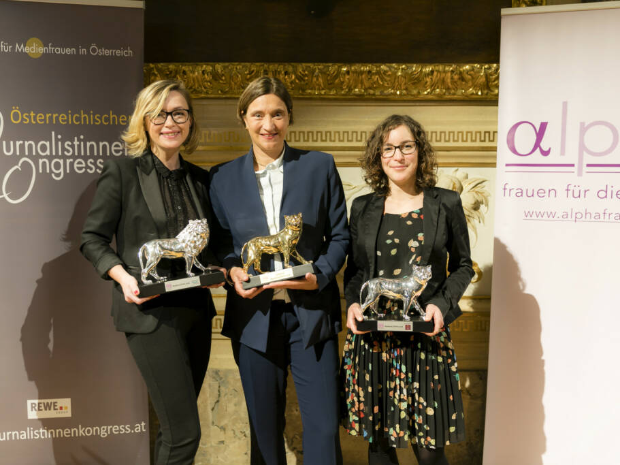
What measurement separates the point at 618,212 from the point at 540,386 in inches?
42.2

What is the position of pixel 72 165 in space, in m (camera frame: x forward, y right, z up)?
(2.70, -1.34, 0.38)

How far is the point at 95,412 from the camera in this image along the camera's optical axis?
282cm

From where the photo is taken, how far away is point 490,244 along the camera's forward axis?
3209 mm

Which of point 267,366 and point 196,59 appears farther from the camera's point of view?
point 196,59

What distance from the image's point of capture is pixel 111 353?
2.82 meters

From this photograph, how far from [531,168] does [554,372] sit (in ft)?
3.85

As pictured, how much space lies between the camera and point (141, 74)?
8.93ft

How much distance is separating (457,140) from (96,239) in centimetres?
224

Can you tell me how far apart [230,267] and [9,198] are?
1446 mm

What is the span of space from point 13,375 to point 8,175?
1141mm

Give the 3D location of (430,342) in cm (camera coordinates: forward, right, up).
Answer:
(215, 53, -49)

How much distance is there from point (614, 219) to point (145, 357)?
8.24 feet

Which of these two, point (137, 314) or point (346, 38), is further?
point (346, 38)

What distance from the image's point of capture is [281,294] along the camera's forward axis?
2148 mm

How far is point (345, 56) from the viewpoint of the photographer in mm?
3103

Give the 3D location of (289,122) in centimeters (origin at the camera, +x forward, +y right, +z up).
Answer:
(224, -10, 51)

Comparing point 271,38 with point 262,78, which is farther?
point 271,38

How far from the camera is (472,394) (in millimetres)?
3255

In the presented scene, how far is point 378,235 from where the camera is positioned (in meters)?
2.16

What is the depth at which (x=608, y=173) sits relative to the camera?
2653mm
